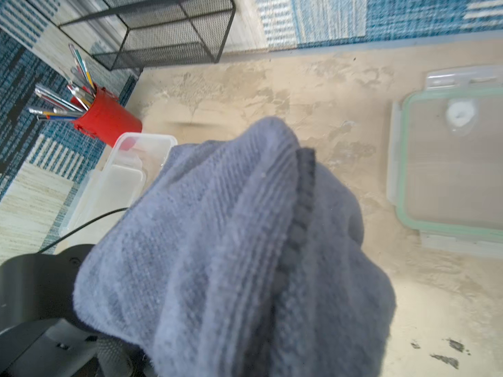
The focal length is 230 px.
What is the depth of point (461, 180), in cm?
29.3
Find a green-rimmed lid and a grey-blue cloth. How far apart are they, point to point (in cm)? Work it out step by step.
Green-rimmed lid: at (469, 180), depth ≈ 29.0 cm
Grey-blue cloth: at (246, 323), depth ≈ 5.1 cm
Offset in the image plane ≈ 27.2 cm
Depth offset = 29.0 - 5.1 = 23.9 cm
Distance = √(offset in the image plane² + depth offset²) = √(27.2² + 23.9²) = 36.2 cm
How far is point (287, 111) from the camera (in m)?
0.429
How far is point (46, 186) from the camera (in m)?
0.579
